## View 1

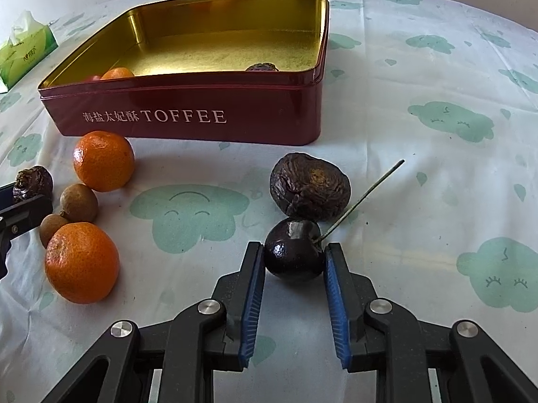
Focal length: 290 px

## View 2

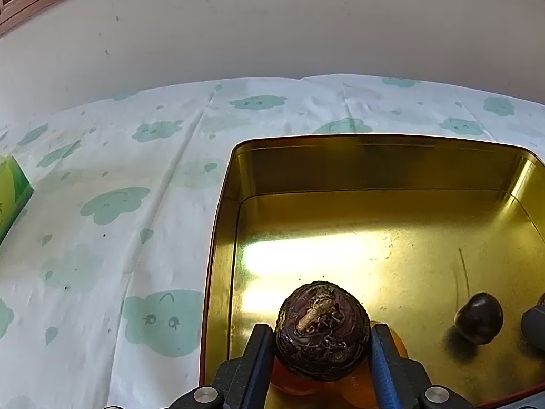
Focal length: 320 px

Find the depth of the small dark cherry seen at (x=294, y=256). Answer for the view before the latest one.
~109 millimetres.
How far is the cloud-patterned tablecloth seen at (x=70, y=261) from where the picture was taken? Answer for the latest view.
~193 millimetres.
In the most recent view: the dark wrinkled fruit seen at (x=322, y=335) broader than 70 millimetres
No.
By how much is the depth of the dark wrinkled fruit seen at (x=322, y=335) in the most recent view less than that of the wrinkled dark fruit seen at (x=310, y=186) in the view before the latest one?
21 millimetres.
